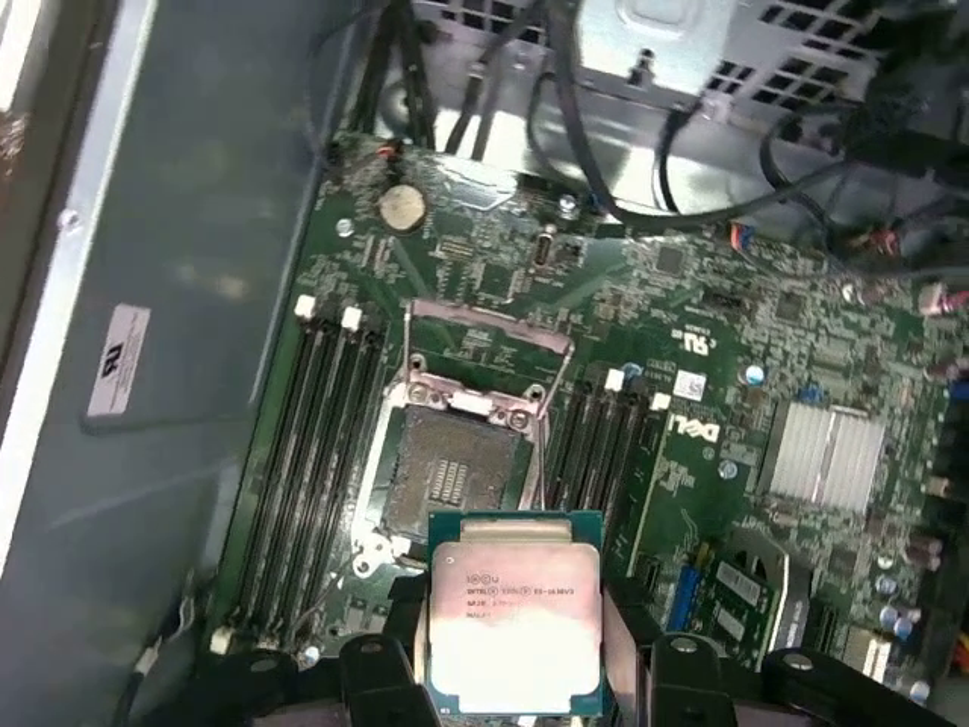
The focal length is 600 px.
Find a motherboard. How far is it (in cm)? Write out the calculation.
Location: (486, 352)
Edges: (265, 388), (948, 546)
Apparent span = sqrt((948 - 265)^2 + (546 - 388)^2) = 701 px
Real span ≈ 31.7 cm
Depth = focal length * real span / apparent span = 600 * 31.7 / 701 = 27.1 cm
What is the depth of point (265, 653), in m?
0.101
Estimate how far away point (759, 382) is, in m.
0.266
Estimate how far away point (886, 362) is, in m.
0.272
